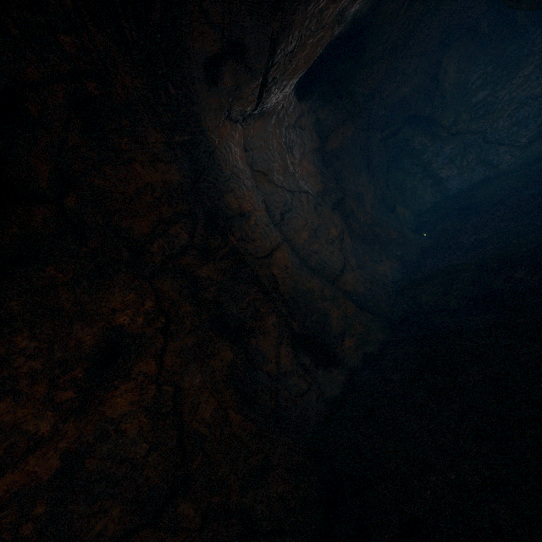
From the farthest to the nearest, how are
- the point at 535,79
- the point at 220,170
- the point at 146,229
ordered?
the point at 535,79 → the point at 220,170 → the point at 146,229

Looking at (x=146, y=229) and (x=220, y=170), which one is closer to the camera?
(x=146, y=229)

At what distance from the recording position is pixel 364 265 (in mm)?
6633

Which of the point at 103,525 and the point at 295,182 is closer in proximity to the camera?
the point at 103,525

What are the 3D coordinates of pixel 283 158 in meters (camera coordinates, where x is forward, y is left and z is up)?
(5.89, -0.27, 2.44)

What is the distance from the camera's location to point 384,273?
6570 mm

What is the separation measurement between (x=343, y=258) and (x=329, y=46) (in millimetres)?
4227

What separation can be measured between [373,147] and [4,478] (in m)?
10.9

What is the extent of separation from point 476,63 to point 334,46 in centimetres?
648

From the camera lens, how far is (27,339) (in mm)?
2334

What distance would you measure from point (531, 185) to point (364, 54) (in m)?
5.26

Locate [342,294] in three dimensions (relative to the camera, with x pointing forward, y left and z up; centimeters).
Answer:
(525, -139, -45)

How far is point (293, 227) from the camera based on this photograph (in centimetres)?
571

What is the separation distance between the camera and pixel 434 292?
4.71m

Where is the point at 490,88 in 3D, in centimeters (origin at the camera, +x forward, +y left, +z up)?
(883, -716, 595)

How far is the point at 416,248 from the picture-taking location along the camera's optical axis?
23.6ft

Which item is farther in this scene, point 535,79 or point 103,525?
point 535,79

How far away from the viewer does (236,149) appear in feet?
16.3

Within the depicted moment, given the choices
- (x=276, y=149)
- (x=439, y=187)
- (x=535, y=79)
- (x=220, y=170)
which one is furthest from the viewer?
(x=439, y=187)

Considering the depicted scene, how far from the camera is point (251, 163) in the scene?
17.5 ft

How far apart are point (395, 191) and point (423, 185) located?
1711mm

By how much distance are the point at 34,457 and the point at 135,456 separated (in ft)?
2.63

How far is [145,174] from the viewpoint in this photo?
358 cm
